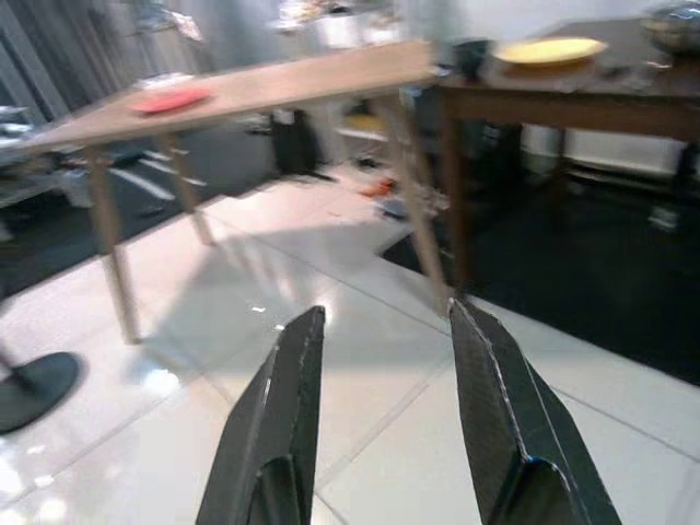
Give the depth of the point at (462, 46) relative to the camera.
90.7cm, roughly.
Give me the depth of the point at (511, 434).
Around 7.1cm.
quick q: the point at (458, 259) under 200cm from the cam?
Yes.
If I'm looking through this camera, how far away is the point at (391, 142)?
About 110.8cm.
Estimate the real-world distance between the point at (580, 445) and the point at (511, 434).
Looks like 1.1cm.
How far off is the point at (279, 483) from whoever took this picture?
The depth is 6.7cm.
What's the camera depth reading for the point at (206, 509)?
About 7.2cm from the camera.
